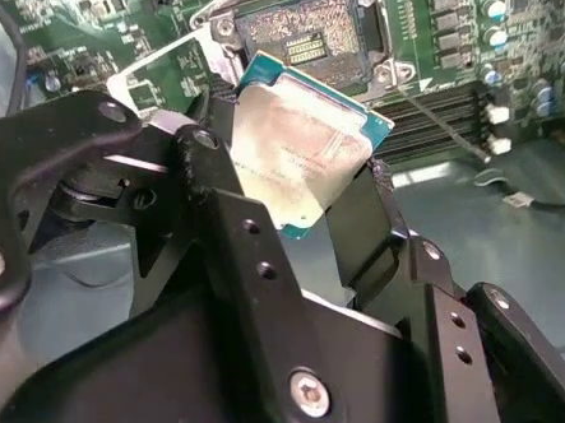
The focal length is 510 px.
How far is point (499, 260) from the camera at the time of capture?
24.3 centimetres

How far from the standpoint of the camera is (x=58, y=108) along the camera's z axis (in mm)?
92

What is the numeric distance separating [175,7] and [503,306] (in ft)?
0.658

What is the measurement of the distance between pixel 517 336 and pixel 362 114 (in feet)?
0.222

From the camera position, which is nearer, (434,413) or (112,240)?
(434,413)

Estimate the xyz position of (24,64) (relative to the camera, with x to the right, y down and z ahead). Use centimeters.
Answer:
(-12.5, -7.1, 23.4)

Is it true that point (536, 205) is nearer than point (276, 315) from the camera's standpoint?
No

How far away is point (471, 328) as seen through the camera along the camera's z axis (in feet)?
0.316

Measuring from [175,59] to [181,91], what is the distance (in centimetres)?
1.8

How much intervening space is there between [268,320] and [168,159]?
2.02 inches

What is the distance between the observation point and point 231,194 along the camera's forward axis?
0.307 ft

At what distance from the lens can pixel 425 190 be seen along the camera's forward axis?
0.295 meters

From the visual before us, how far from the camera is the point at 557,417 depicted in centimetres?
9.3

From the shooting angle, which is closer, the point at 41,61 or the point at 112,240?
the point at 41,61

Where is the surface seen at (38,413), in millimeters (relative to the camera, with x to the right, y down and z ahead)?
(-26, 21, 53)

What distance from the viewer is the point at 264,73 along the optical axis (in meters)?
0.132

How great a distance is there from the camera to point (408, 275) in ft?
0.363
